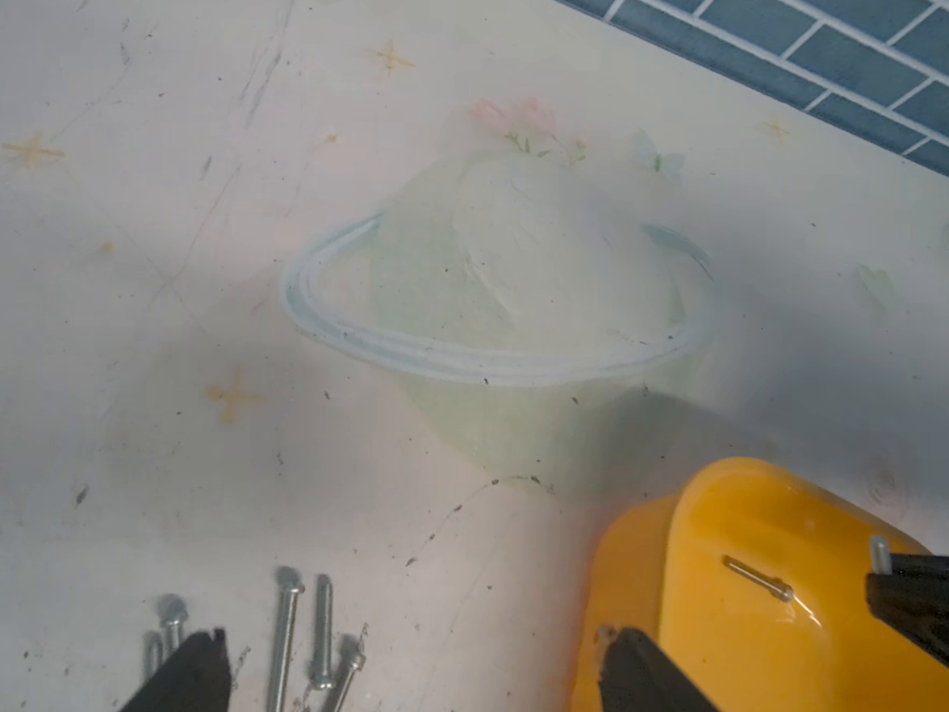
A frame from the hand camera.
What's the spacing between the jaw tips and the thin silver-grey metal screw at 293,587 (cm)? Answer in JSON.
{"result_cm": 12.4}
